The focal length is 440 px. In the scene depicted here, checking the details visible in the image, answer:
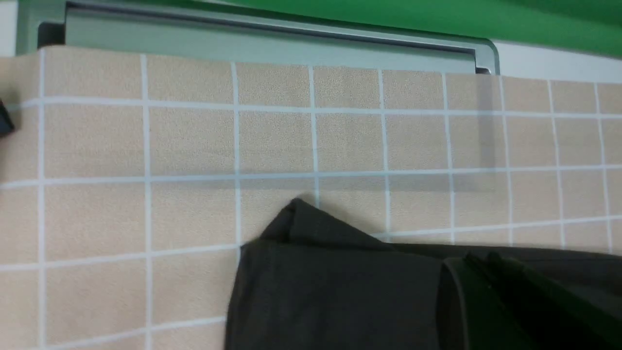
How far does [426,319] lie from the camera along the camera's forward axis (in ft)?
0.882

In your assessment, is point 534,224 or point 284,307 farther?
point 534,224

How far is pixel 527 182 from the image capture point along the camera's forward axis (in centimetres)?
31.0

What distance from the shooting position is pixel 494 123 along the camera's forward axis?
0.303 m

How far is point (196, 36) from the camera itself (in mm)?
236

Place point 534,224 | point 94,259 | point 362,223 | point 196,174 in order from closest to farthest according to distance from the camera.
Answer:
point 94,259 → point 196,174 → point 362,223 → point 534,224

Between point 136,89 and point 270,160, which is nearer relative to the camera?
point 136,89

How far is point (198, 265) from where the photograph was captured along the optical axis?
0.771ft

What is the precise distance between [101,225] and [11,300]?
4.8cm

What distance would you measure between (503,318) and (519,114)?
260 mm

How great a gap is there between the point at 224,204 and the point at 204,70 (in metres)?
0.073

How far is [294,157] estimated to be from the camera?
25.5 centimetres

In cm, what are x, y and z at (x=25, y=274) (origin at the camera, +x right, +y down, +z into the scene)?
(-12.6, 4.1, 19.3)

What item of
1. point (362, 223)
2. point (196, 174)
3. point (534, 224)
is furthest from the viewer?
point (534, 224)

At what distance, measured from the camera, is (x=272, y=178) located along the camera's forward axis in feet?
0.821

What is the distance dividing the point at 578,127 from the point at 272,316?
263 millimetres

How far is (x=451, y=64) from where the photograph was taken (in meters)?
0.293

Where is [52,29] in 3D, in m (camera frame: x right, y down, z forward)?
(-0.129, -0.075, 0.219)

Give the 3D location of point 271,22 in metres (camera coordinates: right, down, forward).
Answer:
(-0.023, -0.091, 0.253)

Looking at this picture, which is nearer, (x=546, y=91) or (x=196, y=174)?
(x=196, y=174)

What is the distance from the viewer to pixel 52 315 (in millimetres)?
197

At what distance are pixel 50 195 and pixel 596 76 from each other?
1.223 feet

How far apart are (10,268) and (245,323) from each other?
114mm
